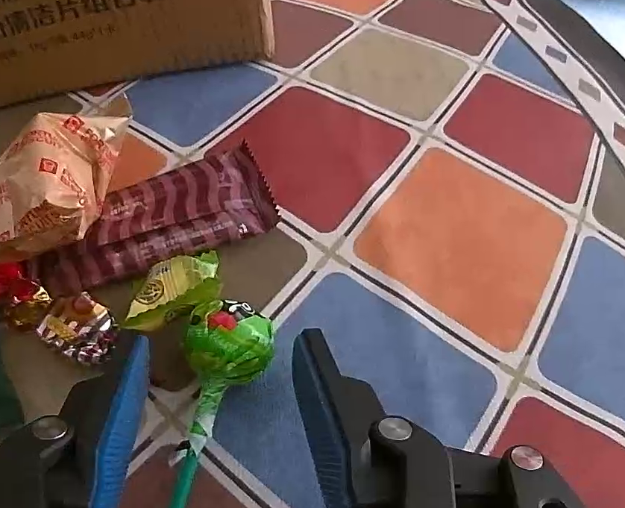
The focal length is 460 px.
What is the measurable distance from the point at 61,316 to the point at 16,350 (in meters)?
0.031

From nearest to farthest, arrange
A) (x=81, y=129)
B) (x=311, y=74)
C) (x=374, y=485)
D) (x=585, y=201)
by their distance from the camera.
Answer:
(x=374, y=485), (x=81, y=129), (x=585, y=201), (x=311, y=74)

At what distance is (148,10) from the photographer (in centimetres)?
18.8

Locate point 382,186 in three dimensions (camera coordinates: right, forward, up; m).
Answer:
(0.027, 0.175, 0.026)

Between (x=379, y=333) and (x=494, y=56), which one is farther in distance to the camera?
(x=494, y=56)

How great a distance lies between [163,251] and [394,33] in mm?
188

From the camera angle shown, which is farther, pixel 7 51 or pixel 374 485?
pixel 7 51

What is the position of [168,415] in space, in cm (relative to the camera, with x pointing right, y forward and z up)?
(-4.0, 12.5, -4.8)

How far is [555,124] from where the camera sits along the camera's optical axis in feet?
0.648

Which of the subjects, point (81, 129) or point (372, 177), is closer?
point (81, 129)

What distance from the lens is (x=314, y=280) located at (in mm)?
152

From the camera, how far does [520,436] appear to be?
118 millimetres

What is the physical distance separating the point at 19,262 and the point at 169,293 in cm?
5.7

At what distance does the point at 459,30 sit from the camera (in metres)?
0.247

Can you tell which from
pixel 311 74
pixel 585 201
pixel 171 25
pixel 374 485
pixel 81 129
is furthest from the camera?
pixel 311 74

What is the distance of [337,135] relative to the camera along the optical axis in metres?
0.193

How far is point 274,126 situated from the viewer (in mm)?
197

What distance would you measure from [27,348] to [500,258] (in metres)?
0.169

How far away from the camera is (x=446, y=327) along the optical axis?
0.141 metres

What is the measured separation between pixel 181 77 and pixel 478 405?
207mm

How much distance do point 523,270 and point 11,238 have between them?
0.553ft

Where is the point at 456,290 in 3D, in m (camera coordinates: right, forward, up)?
(0.049, 0.149, -0.013)

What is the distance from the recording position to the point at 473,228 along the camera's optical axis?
0.163 metres
